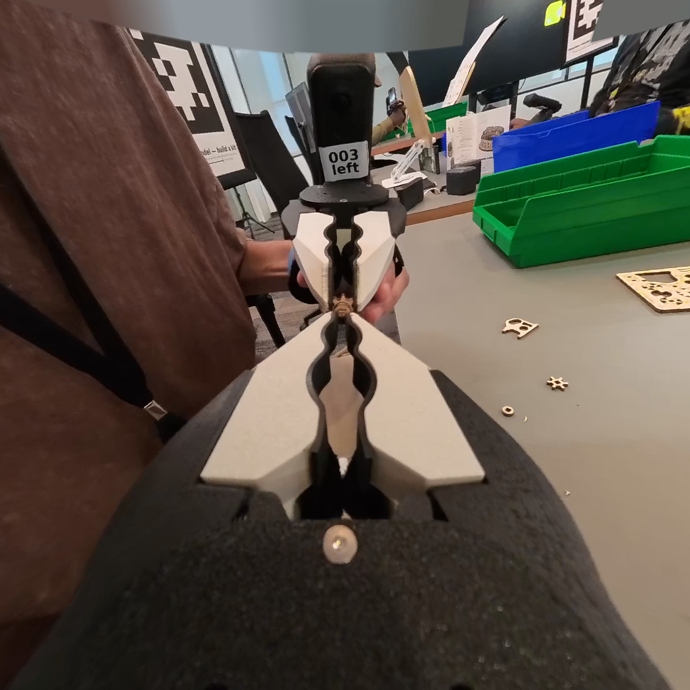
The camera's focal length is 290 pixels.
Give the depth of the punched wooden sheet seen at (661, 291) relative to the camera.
Roughly 32 centimetres from the viewpoint.

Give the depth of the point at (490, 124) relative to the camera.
Roughly 91 centimetres from the viewpoint.

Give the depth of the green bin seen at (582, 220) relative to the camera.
Roughly 39 centimetres from the viewpoint.

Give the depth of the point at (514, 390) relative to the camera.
Roughly 27 centimetres from the viewpoint.

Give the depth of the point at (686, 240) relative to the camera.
Roughly 40 centimetres from the viewpoint.

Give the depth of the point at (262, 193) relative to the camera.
Roughly 452 centimetres from the viewpoint.

